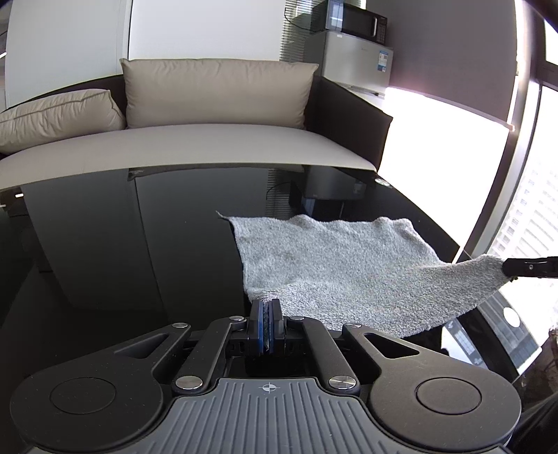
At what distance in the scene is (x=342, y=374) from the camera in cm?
6.4

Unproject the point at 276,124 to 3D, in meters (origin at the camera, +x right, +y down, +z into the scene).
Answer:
(0.037, -0.597, 1.203)

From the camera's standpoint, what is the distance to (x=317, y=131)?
1288mm

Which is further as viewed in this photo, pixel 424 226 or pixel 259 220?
pixel 424 226

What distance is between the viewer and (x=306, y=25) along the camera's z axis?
1357 mm

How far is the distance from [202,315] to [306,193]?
1.041 ft

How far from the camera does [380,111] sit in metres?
0.795

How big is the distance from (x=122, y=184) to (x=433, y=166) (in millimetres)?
1441

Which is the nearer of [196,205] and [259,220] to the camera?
[259,220]

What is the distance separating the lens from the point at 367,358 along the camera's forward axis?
74 millimetres

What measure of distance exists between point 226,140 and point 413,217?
0.655 m

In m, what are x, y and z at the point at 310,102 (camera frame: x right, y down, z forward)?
(0.225, -0.770, 1.249)

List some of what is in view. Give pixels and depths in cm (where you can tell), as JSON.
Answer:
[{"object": "beige sofa", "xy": [195, 140], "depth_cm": 83.4}, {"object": "glossy black table", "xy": [122, 244], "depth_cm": 31.9}, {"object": "grey terry towel", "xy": [335, 269], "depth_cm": 29.9}, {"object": "microwave", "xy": [355, 22]}]

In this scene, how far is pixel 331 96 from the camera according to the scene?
112.1 centimetres

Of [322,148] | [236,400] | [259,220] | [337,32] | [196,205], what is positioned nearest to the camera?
[236,400]

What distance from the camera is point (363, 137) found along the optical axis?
0.917 meters

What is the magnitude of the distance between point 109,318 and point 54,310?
81 millimetres

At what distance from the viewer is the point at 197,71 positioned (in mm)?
984
